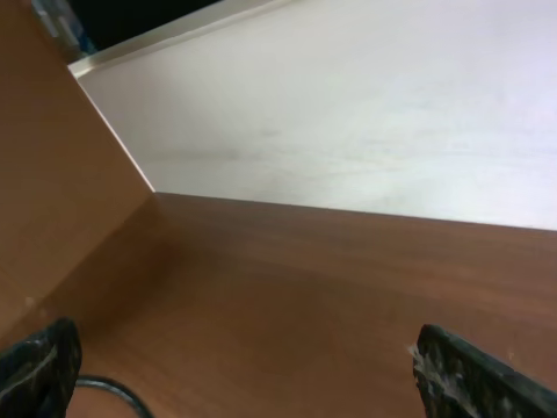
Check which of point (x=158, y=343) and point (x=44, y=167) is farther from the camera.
Point (x=44, y=167) is farther.
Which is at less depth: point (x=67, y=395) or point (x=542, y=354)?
Point (x=67, y=395), it seems.
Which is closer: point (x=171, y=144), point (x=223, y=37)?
Point (x=223, y=37) is closest.
